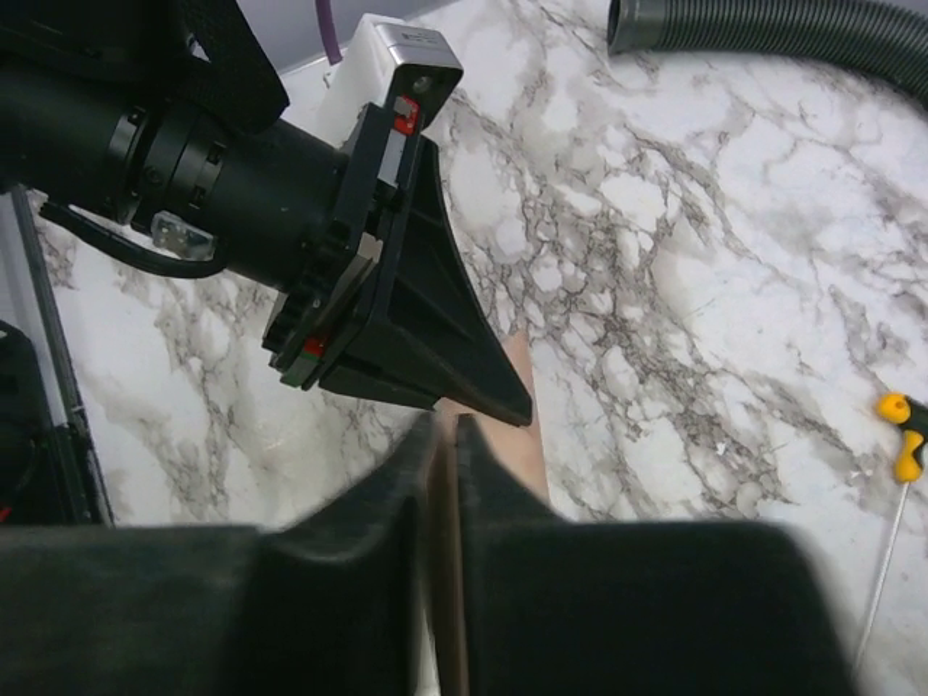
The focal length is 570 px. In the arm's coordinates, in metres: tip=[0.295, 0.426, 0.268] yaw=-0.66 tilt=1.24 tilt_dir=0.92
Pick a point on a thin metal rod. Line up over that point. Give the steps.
Thin metal rod: pixel (891, 544)
Going straight down, the gripper lands at: (476, 516)
Offset right in the image ≈ 0.264 m
Offset up in the image ≈ -0.023 m
Image right, in the arm's axes = (cos(yaw), sin(yaw)) = (cos(-0.66), sin(-0.66)) = (0.790, -0.613)
Image up, in the arm's axes = (-sin(yaw), cos(yaw)) = (0.613, 0.790)
Move = offset right · image right + offset up · image up = 0.264 · (0.790, -0.613) + (-0.023) · (0.613, 0.790) = (0.194, -0.180) m
New position = tip + move = (0.295, 0.426) + (0.194, -0.180) = (0.489, 0.246) m
Length of the move = √(0.194² + (-0.180)²) = 0.265 m
Lined up before the move (within 0.02 m)? 0.265 ≥ 0.02, so no
